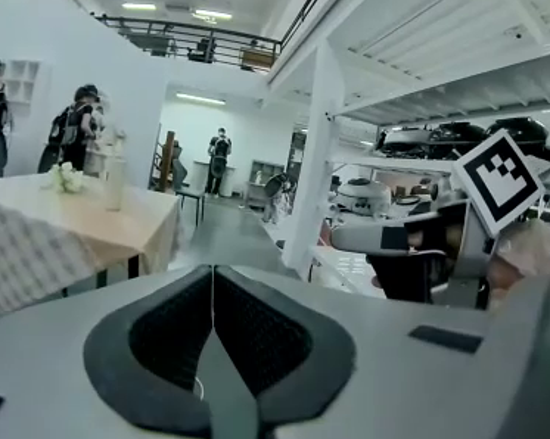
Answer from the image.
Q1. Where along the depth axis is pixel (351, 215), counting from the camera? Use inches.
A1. approximately 69.6 inches

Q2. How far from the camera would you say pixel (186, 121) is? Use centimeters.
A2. approximately 443.1 centimeters

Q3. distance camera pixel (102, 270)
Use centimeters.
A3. approximately 46.8 centimeters

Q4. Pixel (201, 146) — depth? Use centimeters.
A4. approximately 470.4 centimeters

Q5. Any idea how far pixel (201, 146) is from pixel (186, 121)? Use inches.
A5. approximately 27.3 inches

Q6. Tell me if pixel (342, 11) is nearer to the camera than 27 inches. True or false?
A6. false

